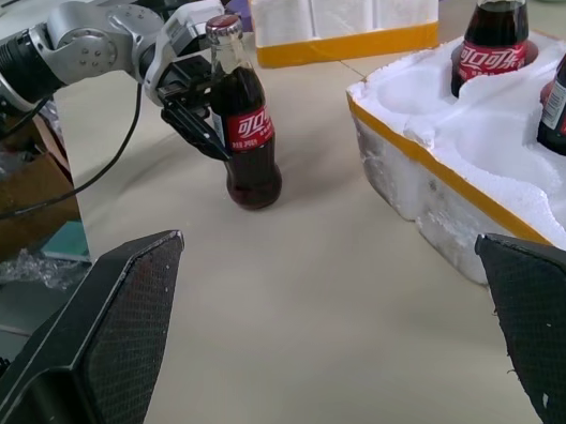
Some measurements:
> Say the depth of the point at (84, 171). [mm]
513 mm
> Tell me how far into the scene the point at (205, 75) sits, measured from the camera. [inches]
14.5 in
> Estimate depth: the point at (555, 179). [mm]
291 mm
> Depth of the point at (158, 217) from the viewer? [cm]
43.0 cm
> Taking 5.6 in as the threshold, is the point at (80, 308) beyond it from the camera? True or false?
false
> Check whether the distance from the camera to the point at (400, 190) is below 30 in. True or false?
true
